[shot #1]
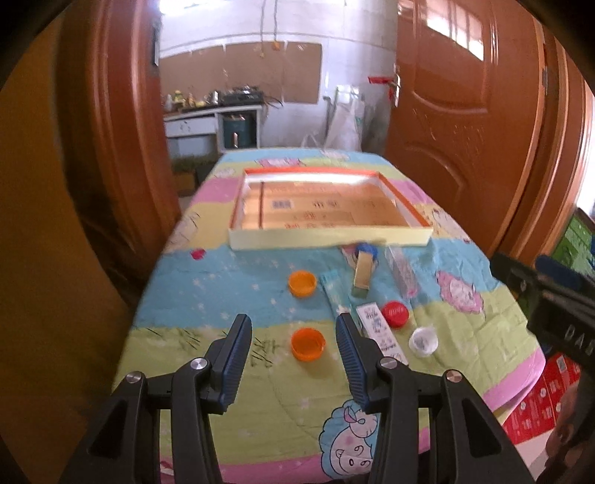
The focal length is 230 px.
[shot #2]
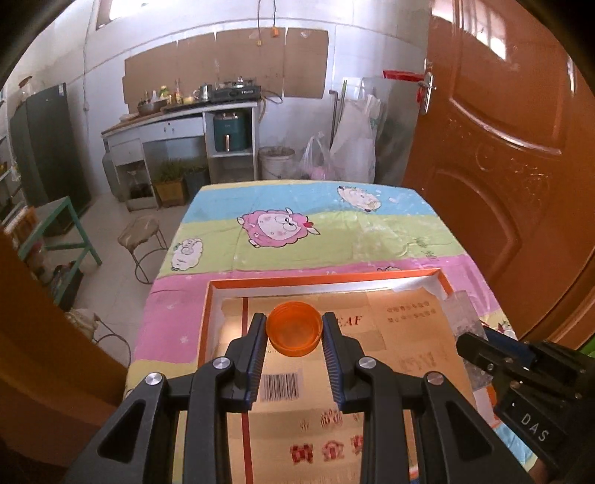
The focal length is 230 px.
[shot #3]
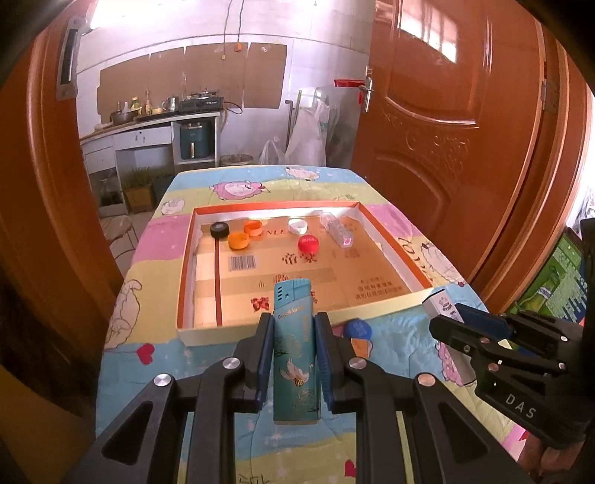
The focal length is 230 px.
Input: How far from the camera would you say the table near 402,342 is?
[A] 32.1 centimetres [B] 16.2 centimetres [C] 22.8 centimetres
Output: [C]
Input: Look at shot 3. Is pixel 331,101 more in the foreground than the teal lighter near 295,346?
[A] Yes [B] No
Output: [B]
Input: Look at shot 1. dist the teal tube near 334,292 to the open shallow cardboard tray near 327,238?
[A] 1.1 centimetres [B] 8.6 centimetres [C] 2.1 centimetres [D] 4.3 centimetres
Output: [B]
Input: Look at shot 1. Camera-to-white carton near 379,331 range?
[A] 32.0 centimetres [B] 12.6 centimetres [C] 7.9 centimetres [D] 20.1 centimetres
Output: [D]
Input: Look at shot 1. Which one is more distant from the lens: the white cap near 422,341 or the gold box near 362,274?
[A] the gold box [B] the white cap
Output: [A]
